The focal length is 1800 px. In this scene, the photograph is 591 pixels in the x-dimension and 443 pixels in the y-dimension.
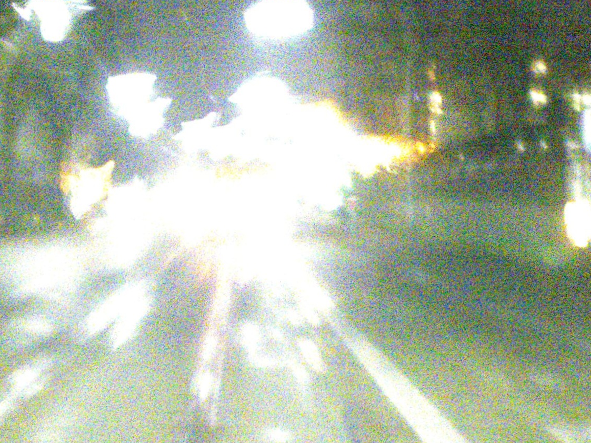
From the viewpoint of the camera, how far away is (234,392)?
14.4 m

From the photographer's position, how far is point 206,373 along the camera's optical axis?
15865 mm

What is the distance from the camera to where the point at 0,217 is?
65.8 meters

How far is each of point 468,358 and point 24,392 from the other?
4.90 meters

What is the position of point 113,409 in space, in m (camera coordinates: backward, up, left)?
(-12.87, -1.34, 1.30)

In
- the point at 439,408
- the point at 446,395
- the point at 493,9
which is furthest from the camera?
the point at 493,9

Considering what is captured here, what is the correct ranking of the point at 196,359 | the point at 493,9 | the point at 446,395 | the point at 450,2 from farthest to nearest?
1. the point at 493,9
2. the point at 450,2
3. the point at 196,359
4. the point at 446,395

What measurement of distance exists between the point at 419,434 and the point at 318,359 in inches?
223

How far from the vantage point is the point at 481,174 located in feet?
163

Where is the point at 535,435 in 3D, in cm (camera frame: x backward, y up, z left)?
(-1155, -136, -153)

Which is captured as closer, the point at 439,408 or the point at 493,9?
the point at 439,408

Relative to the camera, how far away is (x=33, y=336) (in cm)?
1933

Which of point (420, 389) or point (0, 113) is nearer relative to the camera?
point (420, 389)

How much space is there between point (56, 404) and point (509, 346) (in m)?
7.05

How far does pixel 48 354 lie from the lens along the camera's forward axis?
17729 mm

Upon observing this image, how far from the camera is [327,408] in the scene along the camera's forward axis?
13162 millimetres

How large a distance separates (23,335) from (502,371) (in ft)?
19.4

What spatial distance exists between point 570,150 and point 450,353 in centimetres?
2218

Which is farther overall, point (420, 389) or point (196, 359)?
point (196, 359)

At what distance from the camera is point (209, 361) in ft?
56.4

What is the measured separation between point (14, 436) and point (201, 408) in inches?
74.3

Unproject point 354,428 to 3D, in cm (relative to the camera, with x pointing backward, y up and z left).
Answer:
(-1197, -136, -39)

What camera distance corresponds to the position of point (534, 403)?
13935 mm
